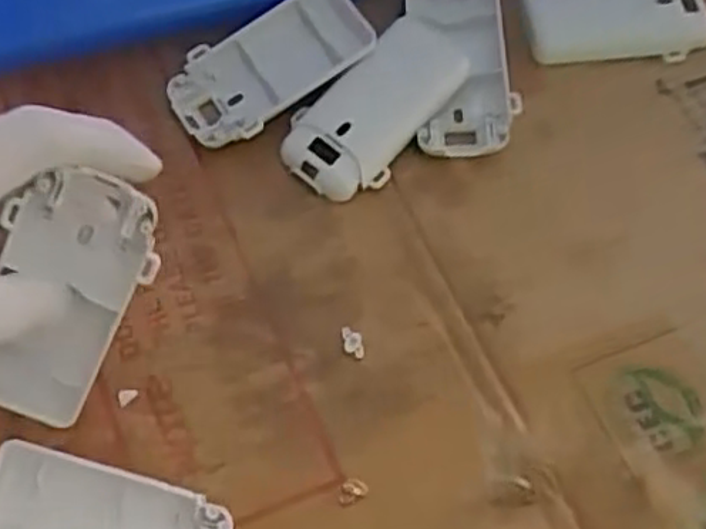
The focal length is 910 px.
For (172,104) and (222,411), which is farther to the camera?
(172,104)

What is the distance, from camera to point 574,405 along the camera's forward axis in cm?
37.9

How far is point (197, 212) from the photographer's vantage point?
0.407 metres

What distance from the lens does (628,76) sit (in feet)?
1.513

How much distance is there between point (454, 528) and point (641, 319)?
0.122 meters

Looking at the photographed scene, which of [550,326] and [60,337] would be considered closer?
[60,337]

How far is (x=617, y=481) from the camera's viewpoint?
1.200 feet

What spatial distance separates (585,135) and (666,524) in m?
0.180

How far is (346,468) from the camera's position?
0.365 metres

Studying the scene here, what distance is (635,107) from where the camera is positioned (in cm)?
45.3

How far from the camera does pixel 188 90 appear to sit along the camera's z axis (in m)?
0.423

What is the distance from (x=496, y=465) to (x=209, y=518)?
11.5 cm

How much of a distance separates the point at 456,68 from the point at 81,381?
227 millimetres

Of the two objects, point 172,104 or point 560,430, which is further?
point 172,104

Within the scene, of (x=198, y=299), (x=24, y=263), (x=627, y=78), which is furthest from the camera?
(x=627, y=78)

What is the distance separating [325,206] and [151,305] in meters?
0.089

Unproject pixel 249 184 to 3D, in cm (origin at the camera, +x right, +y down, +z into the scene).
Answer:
(-4.8, -3.7, 41.6)

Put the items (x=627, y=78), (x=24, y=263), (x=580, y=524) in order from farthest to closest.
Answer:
(x=627, y=78) → (x=580, y=524) → (x=24, y=263)

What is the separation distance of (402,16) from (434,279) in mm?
132

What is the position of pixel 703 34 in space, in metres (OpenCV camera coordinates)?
(0.174, -0.115, 0.468)

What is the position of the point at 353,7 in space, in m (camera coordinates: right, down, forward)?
(0.000, -0.119, 0.420)

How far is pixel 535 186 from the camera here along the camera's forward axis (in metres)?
0.424

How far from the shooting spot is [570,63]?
1.514ft
